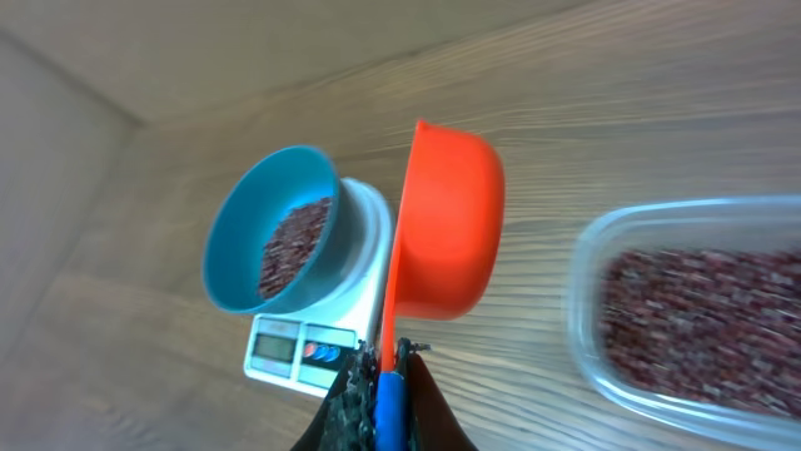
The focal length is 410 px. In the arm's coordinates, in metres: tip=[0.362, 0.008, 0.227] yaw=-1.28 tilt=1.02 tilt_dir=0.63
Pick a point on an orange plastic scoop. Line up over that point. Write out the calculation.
Orange plastic scoop: at (444, 218)
Going straight down, the gripper lands at: (563, 423)
Offset right in the picture ≈ 0.012 m, after correcting for the viewing angle (in raw pixels, the point is left of the landing spot)
Offset up in the picture ≈ 0.042 m
Picture right, in the arm's axes = (cos(yaw), sin(yaw)) = (cos(-1.28), sin(-1.28)) = (0.287, -0.958)
Picture up, in the arm's axes = (-sin(yaw), cos(yaw)) = (0.958, 0.287)
Move = offset right × picture right + offset up × picture up = 0.012 × (0.287, -0.958) + 0.042 × (0.958, 0.287) = (0.044, 0.001) m
Goal = tip + move = (0.362, 0.008) + (0.044, 0.001) = (0.406, 0.009) m
Length of the move = √(0.044² + 0.001²) = 0.044 m
Lined up already (within 0.02 m)? 0.044 ≥ 0.02, so no
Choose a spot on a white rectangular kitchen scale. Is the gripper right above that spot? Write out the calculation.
White rectangular kitchen scale: at (282, 351)
Going straight down, the gripper lands at: (563, 423)
Offset right in the picture ≈ -0.258 m
Offset up in the picture ≈ 0.072 m
Picture right, in the arm's axes = (cos(yaw), sin(yaw)) = (cos(-1.28), sin(-1.28)) = (0.287, -0.958)
Picture up, in the arm's axes = (-sin(yaw), cos(yaw)) = (0.958, 0.287)
Move = offset right × picture right + offset up × picture up = -0.258 × (0.287, -0.958) + 0.072 × (0.958, 0.287) = (-0.005, 0.268) m
Goal = tip + move = (0.362, 0.008) + (-0.005, 0.268) = (0.357, 0.276) m
Length of the move = √((-0.005)² + 0.268²) = 0.268 m
Lined up (within 0.02 m)? 0.268 ≥ 0.02, so no
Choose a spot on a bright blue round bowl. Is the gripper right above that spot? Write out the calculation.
Bright blue round bowl: at (252, 213)
Going straight down, the gripper lands at: (563, 423)
Offset right in the picture ≈ -0.274 m
Offset up in the picture ≈ 0.209 m
Picture right, in the arm's axes = (cos(yaw), sin(yaw)) = (cos(-1.28), sin(-1.28)) = (0.287, -0.958)
Picture up, in the arm's axes = (-sin(yaw), cos(yaw)) = (0.958, 0.287)
Move = offset right × picture right + offset up × picture up = -0.274 × (0.287, -0.958) + 0.209 × (0.958, 0.287) = (0.122, 0.322) m
Goal = tip + move = (0.362, 0.008) + (0.122, 0.322) = (0.484, 0.330) m
Length of the move = √(0.122² + 0.322²) = 0.344 m
Lined up (within 0.02 m)? 0.344 ≥ 0.02, so no
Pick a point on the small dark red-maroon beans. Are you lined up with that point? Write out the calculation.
Small dark red-maroon beans: at (294, 238)
Going straight down, the gripper lands at: (563, 423)
Offset right in the picture ≈ -0.225 m
Offset up in the picture ≈ 0.175 m
Picture right, in the arm's axes = (cos(yaw), sin(yaw)) = (cos(-1.28), sin(-1.28)) = (0.287, -0.958)
Picture up, in the arm's axes = (-sin(yaw), cos(yaw)) = (0.958, 0.287)
Move = offset right × picture right + offset up × picture up = -0.225 × (0.287, -0.958) + 0.175 × (0.958, 0.287) = (0.103, 0.266) m
Goal = tip + move = (0.362, 0.008) + (0.103, 0.266) = (0.465, 0.274) m
Length of the move = √(0.103² + 0.266²) = 0.285 m
Lined up (within 0.02 m)? 0.285 ≥ 0.02, so no
